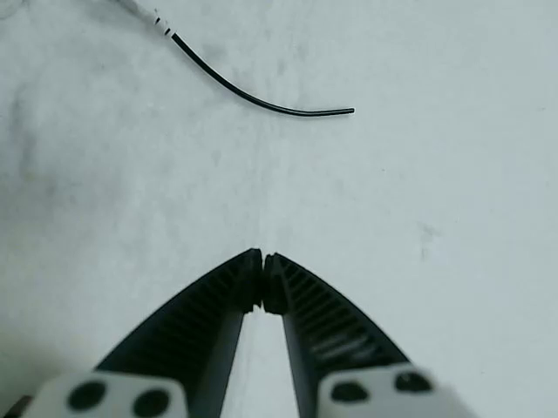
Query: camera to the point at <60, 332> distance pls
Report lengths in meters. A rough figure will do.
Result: 0.19 m
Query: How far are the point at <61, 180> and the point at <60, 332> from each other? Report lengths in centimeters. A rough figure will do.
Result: 8 cm
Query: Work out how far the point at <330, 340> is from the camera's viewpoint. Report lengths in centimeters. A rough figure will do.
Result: 9 cm
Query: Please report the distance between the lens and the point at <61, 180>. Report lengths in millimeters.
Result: 199 mm
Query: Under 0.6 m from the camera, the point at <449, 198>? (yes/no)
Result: Yes
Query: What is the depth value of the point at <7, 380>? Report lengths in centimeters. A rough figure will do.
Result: 19 cm
